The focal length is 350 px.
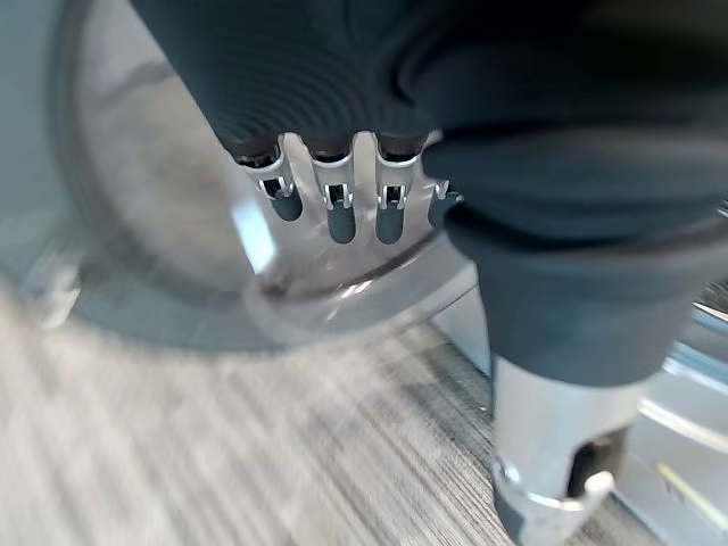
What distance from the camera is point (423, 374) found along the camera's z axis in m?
0.633

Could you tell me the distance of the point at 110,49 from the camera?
14.0 centimetres

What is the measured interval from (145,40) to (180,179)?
2.19 inches

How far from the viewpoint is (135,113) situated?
15.4 centimetres

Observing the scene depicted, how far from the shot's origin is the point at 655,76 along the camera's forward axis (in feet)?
0.129

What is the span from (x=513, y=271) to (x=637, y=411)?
0.044m

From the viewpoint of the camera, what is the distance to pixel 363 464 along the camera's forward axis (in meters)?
0.537

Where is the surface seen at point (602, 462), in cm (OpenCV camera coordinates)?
(4.9, 3.6, 7.6)

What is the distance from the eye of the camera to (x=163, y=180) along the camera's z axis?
17.1 centimetres

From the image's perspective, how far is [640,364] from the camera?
2.45 inches

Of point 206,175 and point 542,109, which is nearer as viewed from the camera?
point 542,109

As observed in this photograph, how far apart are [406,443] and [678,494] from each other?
331 mm

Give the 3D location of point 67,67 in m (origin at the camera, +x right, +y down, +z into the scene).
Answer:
(-0.119, -0.088, 0.137)

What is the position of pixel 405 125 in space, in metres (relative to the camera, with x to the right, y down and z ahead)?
(0.006, -0.033, 0.070)

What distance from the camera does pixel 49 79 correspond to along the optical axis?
136 millimetres

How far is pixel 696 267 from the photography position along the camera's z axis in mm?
49

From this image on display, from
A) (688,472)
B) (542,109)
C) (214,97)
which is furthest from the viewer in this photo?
(688,472)

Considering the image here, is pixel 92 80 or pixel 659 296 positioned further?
pixel 92 80

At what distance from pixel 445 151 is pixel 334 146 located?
0.053m

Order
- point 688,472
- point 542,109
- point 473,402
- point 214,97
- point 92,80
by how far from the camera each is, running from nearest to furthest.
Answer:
point 542,109 < point 214,97 < point 92,80 < point 688,472 < point 473,402

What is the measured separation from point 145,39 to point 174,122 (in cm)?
3.1

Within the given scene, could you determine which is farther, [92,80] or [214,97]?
[92,80]

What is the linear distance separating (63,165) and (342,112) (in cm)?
14.9
